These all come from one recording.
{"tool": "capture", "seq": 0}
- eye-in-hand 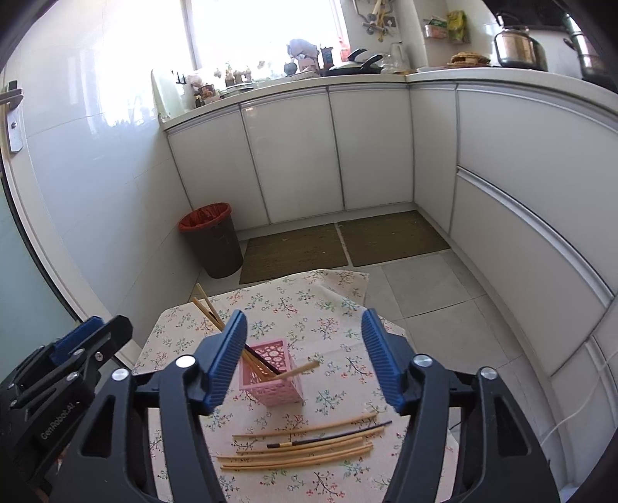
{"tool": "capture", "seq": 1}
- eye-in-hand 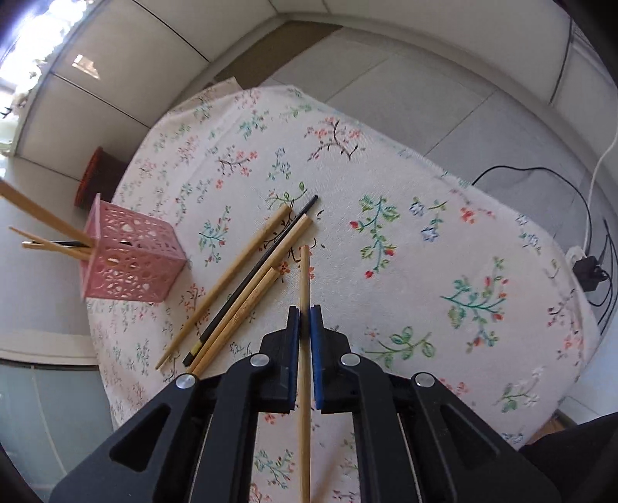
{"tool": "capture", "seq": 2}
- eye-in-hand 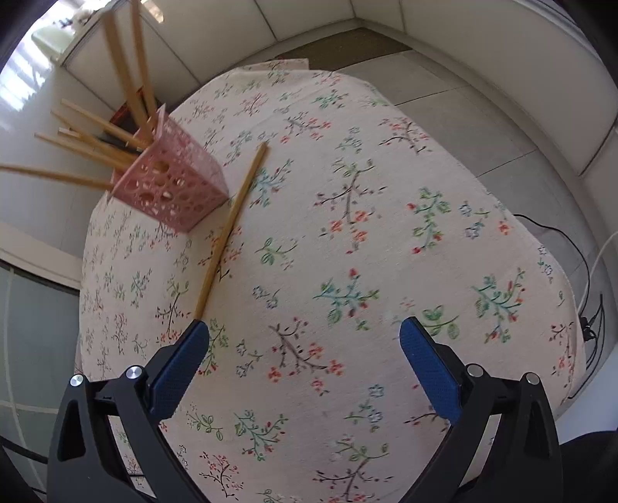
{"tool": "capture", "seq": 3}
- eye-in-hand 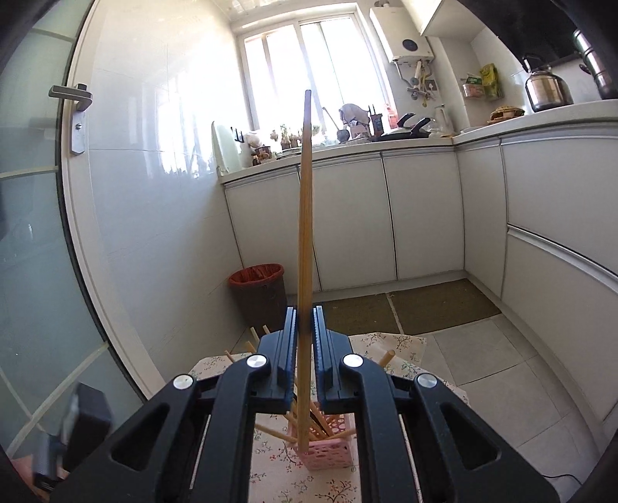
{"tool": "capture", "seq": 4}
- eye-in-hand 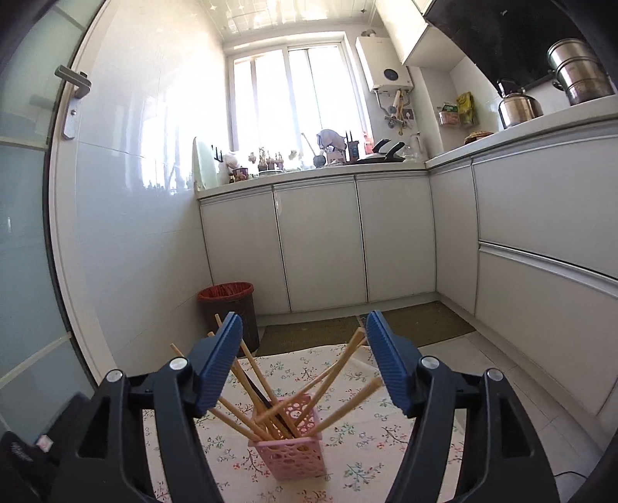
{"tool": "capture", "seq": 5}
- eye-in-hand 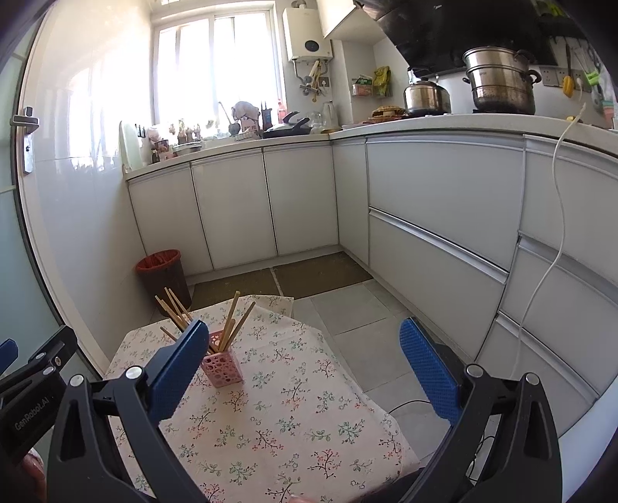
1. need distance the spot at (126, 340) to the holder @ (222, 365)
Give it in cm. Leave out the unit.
42.7
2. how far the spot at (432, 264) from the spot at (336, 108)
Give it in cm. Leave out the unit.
149.1
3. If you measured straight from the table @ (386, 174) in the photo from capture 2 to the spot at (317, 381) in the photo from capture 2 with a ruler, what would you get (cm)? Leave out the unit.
16.6
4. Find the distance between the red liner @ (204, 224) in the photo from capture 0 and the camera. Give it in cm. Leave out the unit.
92.0
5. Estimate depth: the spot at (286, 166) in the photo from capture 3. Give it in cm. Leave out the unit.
108.3
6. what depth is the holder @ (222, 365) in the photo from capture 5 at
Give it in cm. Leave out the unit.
42.3
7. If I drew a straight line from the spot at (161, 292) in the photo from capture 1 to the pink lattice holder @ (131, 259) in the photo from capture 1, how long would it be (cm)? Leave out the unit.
6.4
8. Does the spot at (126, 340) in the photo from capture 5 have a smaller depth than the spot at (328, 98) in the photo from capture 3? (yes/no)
yes
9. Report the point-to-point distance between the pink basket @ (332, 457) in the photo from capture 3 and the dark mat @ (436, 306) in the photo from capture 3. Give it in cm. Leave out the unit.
97.4
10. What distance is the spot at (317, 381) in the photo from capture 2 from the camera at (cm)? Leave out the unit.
14.8
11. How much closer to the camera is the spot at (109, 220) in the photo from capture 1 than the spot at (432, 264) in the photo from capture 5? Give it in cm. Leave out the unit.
56.7
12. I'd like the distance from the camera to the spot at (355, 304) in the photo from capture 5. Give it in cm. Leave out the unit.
108.9
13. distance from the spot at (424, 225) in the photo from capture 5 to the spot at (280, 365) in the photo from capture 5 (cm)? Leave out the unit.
62.1
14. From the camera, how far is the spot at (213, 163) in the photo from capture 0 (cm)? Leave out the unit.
105.1
